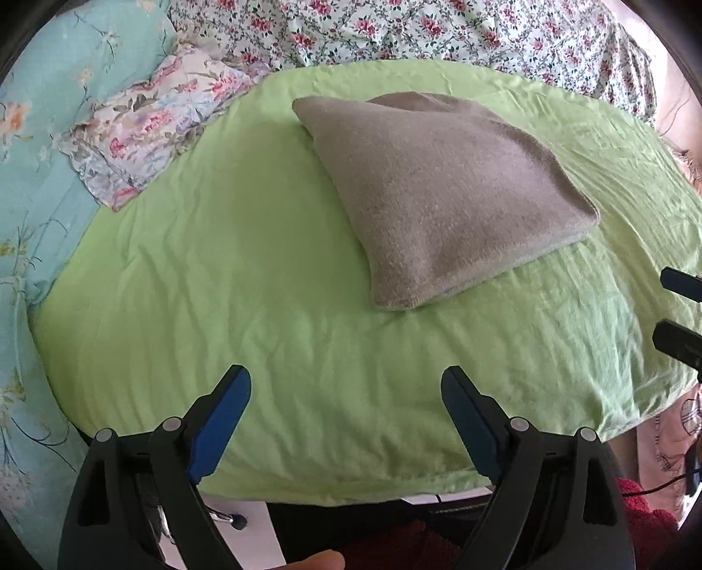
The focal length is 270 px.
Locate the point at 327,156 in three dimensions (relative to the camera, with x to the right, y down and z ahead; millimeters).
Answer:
(-17, -127, 227)

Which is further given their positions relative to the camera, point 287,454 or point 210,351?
point 210,351

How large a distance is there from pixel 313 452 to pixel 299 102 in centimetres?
39.5

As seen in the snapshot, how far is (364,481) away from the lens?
15.0cm

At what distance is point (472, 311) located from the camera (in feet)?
0.584

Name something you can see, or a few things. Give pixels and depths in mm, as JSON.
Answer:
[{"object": "grey-brown knitted garment", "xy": [443, 189], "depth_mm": 177}, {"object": "green sheet", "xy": [246, 272], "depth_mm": 221}]

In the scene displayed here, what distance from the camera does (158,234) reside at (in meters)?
0.272

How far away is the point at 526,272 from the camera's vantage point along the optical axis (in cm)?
18.9

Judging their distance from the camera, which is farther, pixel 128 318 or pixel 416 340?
pixel 128 318

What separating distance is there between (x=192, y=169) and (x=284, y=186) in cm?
20.0

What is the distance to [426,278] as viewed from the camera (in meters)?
0.165

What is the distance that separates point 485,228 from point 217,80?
0.572 meters

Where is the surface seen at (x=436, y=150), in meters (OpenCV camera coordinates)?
(0.074, -0.119, 0.190)

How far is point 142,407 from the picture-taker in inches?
6.59

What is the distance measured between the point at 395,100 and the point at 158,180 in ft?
1.295

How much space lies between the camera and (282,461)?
6.07 inches

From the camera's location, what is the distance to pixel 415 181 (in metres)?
0.178

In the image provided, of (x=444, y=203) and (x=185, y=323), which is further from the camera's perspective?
(x=185, y=323)
